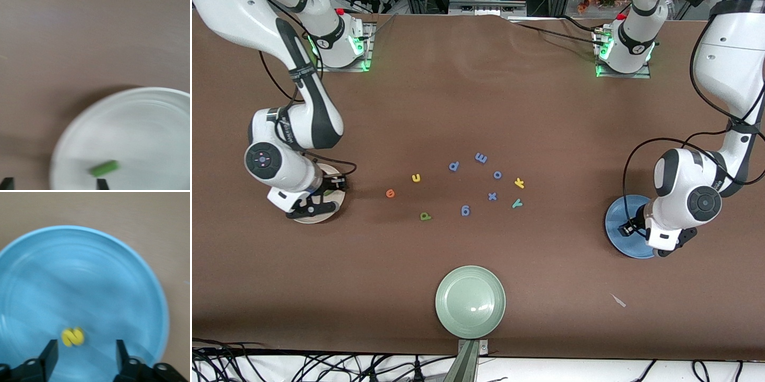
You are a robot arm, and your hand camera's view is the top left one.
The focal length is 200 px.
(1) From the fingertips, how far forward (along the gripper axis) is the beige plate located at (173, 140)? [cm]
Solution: 6.3 centimetres from the fingertips.
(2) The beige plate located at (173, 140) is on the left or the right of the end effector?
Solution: Confirmed: right.
